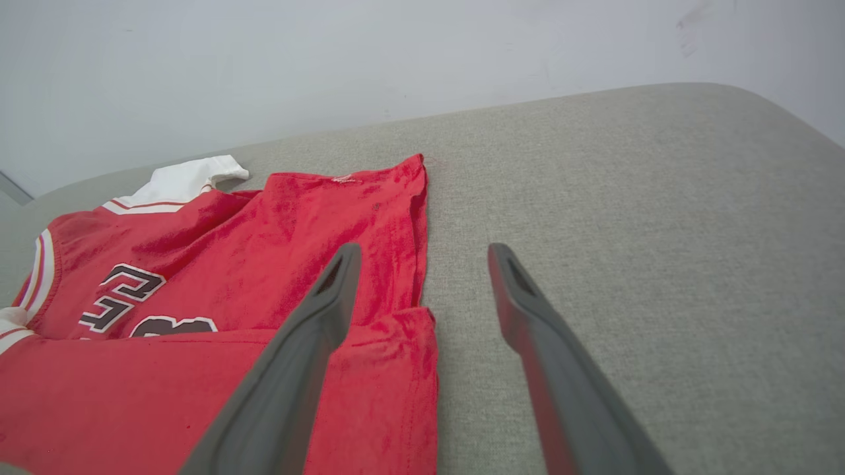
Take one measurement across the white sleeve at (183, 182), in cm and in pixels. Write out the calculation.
Physical size: about 14.1 cm
Opposite edges: (116, 213), (234, 159)
Size in the image = sqrt((234 - 116)^2 + (213 - 159)^2) = 130 px
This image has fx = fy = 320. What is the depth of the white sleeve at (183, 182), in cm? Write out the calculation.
Depth = focal length * physical size / size in the image = 320 * 14.1 / 130 = 34.7 cm
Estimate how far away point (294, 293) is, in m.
0.217
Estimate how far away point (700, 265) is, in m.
0.189
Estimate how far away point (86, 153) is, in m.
0.663
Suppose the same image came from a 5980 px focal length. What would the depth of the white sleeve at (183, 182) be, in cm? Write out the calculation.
Depth = focal length * physical size / size in the image = 5980 * 14.1 / 130 = 648.6 cm
